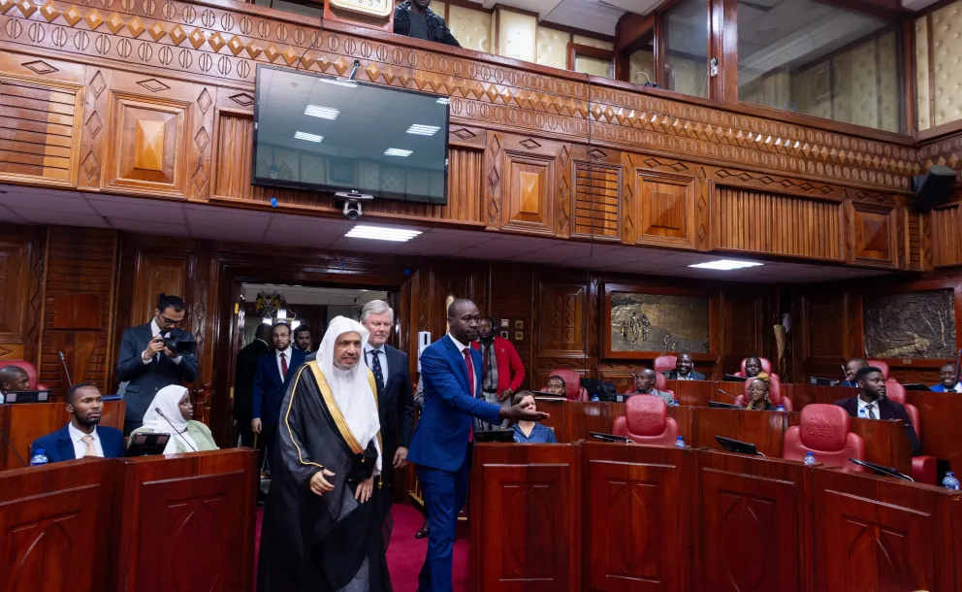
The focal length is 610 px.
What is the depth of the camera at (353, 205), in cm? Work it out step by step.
Edge pixels: (334, 197), (373, 197)
Actual size ~ 32.9 cm
Size in the image = 373 - 334 = 39 px
Distance = focal length * actual size / size in the image = 610 * 32.9 / 39 = 514.6 cm
